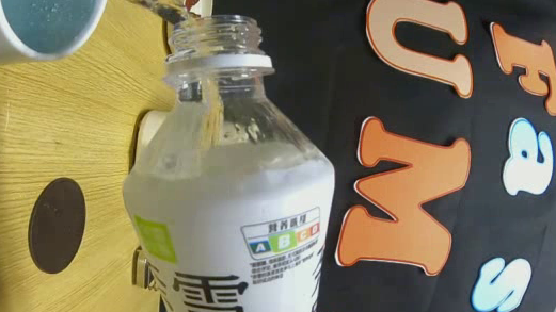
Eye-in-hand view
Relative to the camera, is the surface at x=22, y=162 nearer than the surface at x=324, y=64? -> yes
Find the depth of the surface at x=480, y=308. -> 784 mm or so.
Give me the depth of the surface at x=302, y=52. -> Maybe 785 mm.
